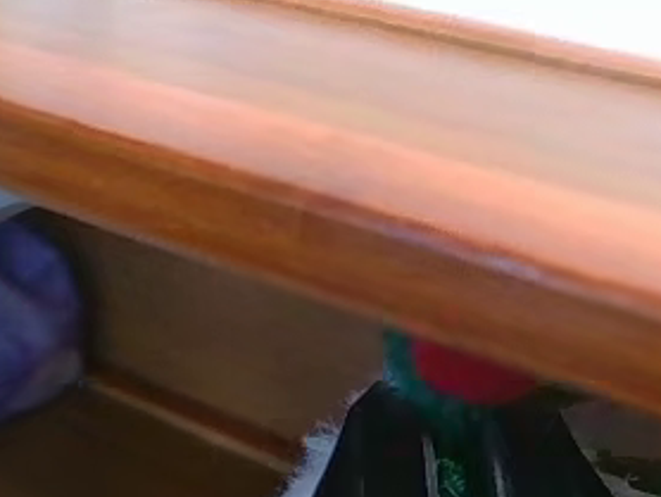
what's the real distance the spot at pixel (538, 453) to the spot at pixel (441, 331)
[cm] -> 1.5 cm
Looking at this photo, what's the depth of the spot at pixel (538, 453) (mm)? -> 84 mm
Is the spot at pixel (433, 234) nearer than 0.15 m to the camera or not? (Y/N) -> Y
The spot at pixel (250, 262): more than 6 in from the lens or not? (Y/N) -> N
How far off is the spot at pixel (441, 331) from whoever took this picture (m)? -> 0.081 m
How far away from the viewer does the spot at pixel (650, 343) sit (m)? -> 0.074 m
